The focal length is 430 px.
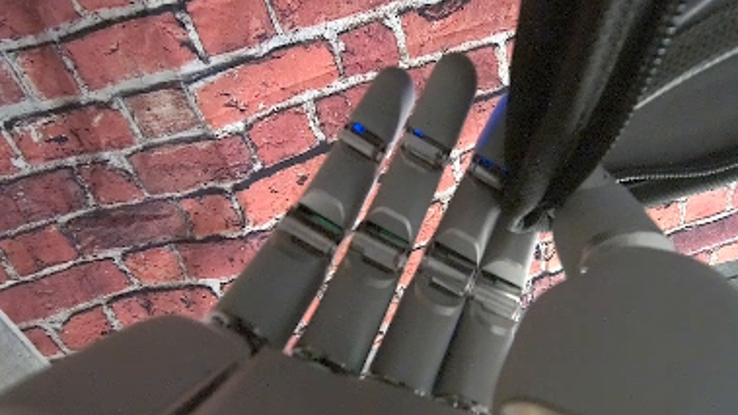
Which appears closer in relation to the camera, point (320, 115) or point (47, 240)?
point (320, 115)

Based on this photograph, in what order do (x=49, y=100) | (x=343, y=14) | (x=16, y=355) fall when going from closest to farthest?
(x=343, y=14)
(x=49, y=100)
(x=16, y=355)

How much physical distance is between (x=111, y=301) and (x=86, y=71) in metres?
0.34

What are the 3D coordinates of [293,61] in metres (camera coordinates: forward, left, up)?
(0.630, 0.092, 0.172)

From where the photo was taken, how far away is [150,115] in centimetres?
65.1

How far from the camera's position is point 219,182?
0.67m

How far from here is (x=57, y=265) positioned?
767 mm

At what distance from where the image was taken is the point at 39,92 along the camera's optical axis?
69.1cm

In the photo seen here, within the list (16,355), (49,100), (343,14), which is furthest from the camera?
(16,355)

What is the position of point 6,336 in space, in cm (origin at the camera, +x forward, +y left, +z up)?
(78.8, 56.6, -19.8)

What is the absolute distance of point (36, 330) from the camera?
0.80 meters

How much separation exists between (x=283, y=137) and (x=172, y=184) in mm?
173

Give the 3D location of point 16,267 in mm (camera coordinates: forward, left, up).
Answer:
(763, 524, -94)

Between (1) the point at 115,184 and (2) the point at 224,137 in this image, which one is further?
(1) the point at 115,184

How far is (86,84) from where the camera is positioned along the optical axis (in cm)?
65.9

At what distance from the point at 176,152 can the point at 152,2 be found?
6.69 inches

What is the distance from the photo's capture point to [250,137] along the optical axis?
64.9cm

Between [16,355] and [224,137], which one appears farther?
[16,355]

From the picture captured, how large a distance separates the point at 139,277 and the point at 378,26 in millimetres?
528

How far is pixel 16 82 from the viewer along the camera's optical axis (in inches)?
26.98

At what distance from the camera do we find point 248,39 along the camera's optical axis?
608 mm

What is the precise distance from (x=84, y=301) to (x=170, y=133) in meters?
0.33

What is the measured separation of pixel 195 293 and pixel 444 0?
567 mm
